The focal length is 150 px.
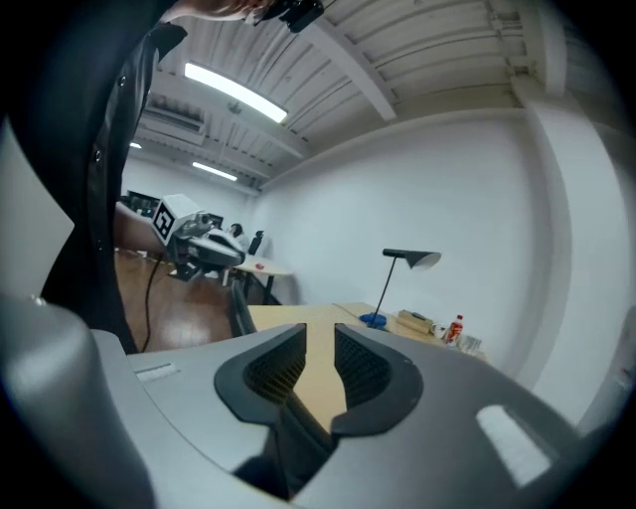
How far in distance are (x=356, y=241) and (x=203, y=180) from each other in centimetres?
527.8

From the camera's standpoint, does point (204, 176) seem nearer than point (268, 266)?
No

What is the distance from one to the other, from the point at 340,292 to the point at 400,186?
47.45 inches

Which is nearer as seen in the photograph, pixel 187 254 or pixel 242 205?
pixel 187 254

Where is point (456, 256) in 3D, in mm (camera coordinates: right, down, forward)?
(934, 47, 832)

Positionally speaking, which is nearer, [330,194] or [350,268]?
[350,268]

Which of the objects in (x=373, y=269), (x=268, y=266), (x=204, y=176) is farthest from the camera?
(x=204, y=176)

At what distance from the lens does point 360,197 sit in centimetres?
154.9

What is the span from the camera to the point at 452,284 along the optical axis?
0.823 metres

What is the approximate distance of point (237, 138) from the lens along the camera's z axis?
8.455 ft

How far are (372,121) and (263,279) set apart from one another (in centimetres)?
324.4

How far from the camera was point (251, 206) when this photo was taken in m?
4.772

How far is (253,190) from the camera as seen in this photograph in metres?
4.516

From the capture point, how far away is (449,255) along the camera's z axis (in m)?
0.869

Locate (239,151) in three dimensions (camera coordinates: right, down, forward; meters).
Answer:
(-2.061, -2.487, 3.105)

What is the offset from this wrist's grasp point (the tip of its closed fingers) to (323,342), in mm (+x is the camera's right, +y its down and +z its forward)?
(14, 315, 436)

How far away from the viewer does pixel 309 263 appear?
199.8 centimetres

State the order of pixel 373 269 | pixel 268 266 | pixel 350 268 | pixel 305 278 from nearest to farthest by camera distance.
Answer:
pixel 373 269 → pixel 350 268 → pixel 268 266 → pixel 305 278

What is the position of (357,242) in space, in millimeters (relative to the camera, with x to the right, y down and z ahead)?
(360, -82, 1494)

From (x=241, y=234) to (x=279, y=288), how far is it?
1325 mm

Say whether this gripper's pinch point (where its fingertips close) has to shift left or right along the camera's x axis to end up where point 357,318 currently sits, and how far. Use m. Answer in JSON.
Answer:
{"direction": "right", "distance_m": 0.230}

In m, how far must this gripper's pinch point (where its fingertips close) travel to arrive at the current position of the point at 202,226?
0.274

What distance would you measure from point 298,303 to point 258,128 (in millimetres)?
2765

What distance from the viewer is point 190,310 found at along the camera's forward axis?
138.6 cm

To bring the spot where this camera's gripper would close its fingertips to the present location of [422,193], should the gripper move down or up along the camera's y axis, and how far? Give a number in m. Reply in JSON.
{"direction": "up", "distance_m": 0.524}

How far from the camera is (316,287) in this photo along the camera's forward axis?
1819mm

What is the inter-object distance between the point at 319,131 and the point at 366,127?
0.952m
